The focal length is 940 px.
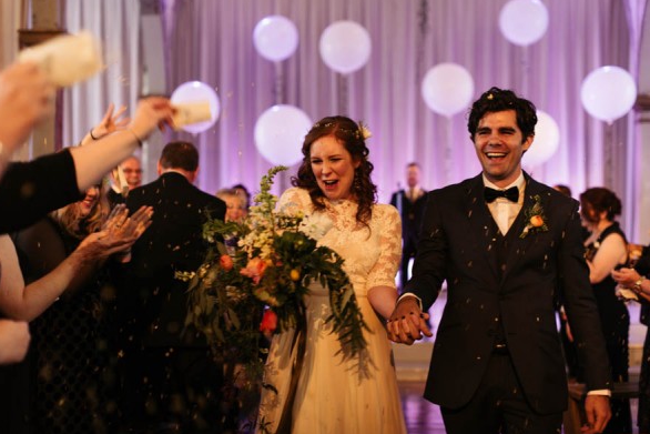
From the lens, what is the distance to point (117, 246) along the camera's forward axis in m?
3.84

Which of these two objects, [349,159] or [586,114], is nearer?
[349,159]

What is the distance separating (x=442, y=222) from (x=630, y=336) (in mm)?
8087

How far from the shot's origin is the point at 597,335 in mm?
3304

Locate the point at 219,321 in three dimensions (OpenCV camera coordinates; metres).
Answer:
(-0.41, 0.40, 3.59)

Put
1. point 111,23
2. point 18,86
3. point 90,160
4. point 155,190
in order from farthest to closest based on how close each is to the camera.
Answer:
point 111,23, point 155,190, point 90,160, point 18,86

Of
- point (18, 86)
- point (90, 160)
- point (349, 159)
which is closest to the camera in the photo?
point (18, 86)

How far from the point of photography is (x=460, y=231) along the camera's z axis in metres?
3.43

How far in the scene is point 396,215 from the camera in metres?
4.05

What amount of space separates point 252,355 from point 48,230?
1047 millimetres

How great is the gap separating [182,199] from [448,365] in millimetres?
2427

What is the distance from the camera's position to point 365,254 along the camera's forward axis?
12.8 ft

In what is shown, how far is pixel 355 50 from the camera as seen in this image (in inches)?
467

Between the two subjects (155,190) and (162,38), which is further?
(162,38)

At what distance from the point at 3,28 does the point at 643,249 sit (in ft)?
15.1

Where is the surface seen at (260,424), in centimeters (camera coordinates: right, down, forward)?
(-26, 82, 371)

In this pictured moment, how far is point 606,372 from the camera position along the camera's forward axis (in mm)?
3297

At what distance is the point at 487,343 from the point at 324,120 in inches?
49.3

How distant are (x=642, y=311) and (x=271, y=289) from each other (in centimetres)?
300

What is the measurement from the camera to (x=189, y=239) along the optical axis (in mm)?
5271

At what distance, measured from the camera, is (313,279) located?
12.3 feet

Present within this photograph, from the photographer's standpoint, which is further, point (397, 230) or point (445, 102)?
point (445, 102)

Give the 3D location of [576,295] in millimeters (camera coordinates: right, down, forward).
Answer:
(892, 280, 3326)
